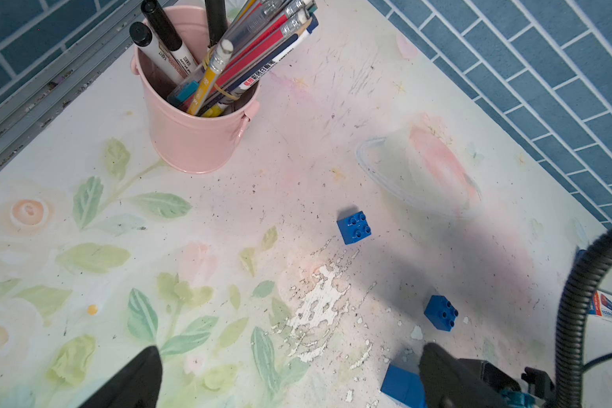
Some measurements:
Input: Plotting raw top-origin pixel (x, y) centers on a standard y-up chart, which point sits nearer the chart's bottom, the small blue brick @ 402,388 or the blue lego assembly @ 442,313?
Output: the blue lego assembly
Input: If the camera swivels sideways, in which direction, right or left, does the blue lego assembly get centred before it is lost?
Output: right
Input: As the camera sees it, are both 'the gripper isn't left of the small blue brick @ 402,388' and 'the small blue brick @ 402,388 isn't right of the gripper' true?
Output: no
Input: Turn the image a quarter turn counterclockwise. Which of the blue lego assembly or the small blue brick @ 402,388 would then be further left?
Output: the blue lego assembly
